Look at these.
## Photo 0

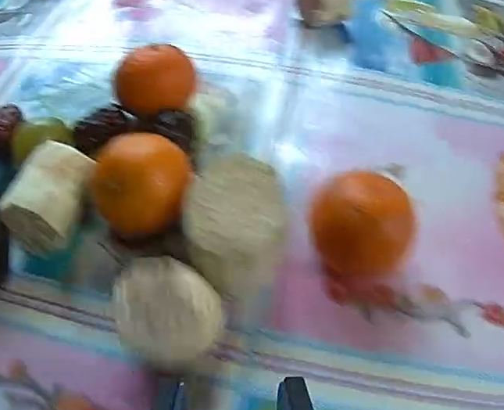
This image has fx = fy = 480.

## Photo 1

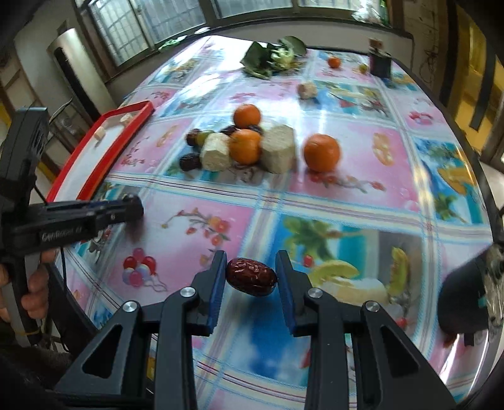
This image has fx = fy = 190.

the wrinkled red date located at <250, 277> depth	0.105 m.
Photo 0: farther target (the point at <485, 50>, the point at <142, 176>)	The point at <485, 50>.
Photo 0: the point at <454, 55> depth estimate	0.247 m.
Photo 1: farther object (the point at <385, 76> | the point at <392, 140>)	The point at <385, 76>.
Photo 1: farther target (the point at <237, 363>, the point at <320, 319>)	The point at <237, 363>.
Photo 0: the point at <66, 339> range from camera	0.151 m.
